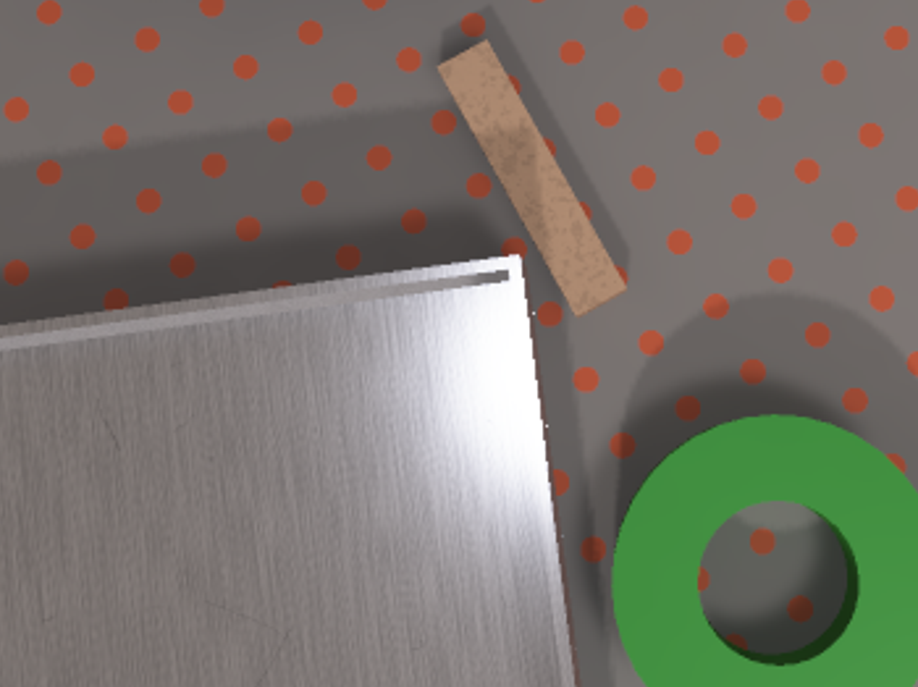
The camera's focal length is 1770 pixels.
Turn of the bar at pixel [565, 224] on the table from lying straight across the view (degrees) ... 61
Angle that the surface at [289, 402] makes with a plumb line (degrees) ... 90
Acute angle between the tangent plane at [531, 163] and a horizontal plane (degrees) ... 0
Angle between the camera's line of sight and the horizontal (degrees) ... 84
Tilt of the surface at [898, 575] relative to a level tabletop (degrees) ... 0
